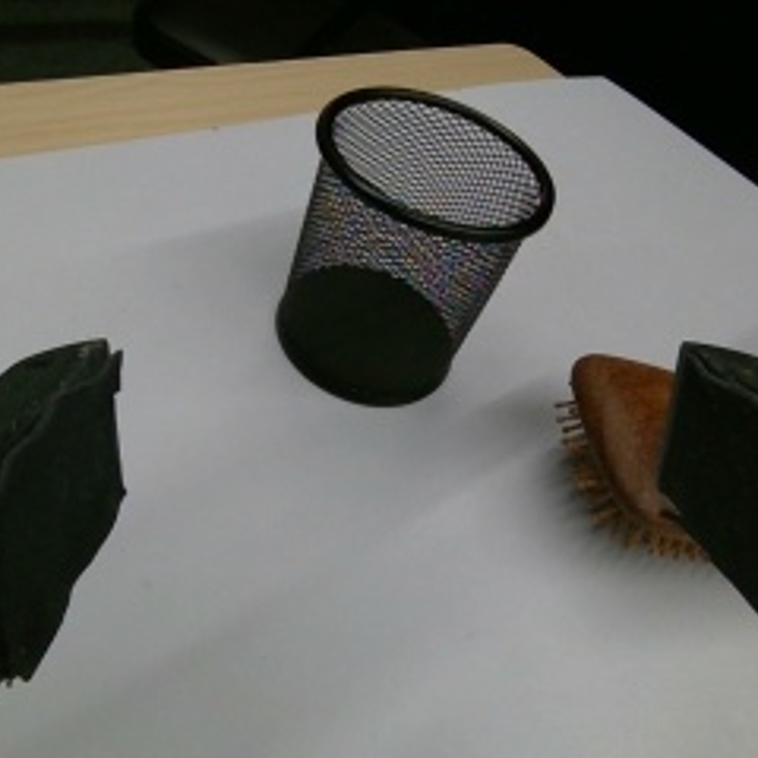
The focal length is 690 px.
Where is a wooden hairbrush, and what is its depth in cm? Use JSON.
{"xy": [614, 412], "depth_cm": 27.2}
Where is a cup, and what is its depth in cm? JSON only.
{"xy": [424, 263], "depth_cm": 23.5}
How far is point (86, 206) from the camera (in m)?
0.330
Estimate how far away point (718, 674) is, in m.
0.257
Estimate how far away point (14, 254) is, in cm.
29.8
